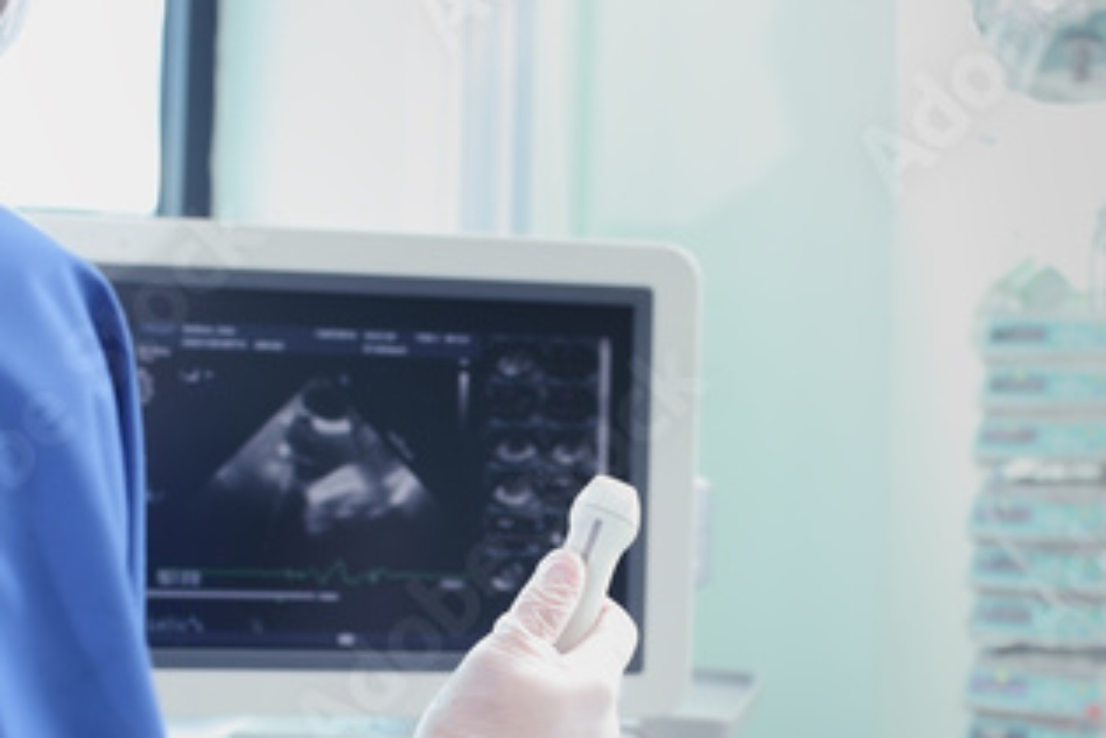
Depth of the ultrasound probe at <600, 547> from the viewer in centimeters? 89.4cm
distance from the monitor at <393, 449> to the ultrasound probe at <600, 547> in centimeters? 27.3cm
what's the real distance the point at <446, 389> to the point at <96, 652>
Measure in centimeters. 52.6cm
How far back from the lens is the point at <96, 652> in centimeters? 63.0cm
